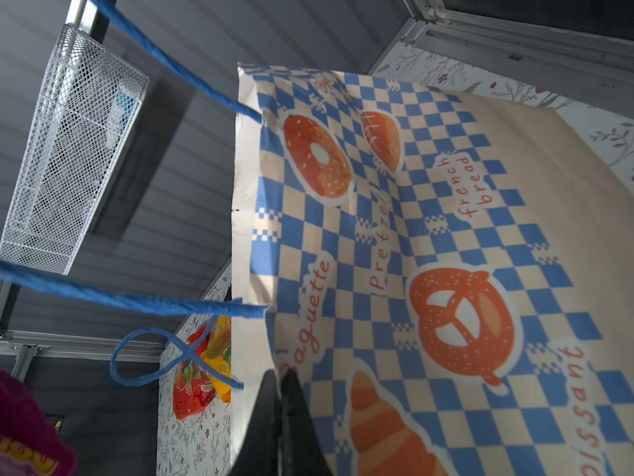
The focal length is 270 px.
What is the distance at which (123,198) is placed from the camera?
1.787 feet

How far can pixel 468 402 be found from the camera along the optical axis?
5.16 inches

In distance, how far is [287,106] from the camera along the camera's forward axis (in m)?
0.134

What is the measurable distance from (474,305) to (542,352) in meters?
0.031

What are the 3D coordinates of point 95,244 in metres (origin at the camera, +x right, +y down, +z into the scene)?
(-0.544, 0.016, 0.586)

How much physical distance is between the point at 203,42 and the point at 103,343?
902 millimetres

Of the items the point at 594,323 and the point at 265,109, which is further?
the point at 594,323

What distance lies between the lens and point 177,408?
610 millimetres

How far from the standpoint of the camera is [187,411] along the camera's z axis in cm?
58.7

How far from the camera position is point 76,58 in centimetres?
34.3

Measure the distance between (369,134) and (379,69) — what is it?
0.437 meters

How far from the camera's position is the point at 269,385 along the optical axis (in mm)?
81

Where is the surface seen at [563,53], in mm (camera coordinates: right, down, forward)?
(302, -215, 372)

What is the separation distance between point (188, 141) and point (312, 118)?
0.486 metres

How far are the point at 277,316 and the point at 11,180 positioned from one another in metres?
0.681

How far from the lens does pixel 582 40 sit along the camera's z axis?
0.372 meters

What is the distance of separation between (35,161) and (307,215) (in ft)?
1.922

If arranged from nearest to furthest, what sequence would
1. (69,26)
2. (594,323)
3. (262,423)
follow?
(262,423)
(594,323)
(69,26)

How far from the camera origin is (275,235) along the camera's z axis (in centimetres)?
10.3

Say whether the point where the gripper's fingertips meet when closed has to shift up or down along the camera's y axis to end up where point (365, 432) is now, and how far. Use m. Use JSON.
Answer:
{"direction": "down", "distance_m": 0.022}

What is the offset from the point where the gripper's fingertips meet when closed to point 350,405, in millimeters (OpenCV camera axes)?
(26, 12, 13)

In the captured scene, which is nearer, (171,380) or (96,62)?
(96,62)

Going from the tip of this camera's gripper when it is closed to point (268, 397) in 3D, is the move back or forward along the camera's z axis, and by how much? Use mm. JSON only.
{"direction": "back", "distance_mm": 17}

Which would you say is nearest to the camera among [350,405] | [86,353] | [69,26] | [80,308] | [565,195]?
[350,405]

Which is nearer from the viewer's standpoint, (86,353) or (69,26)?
(69,26)

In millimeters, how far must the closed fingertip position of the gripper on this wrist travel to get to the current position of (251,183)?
73

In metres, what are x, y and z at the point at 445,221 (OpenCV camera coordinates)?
(0.076, -0.009, 0.174)
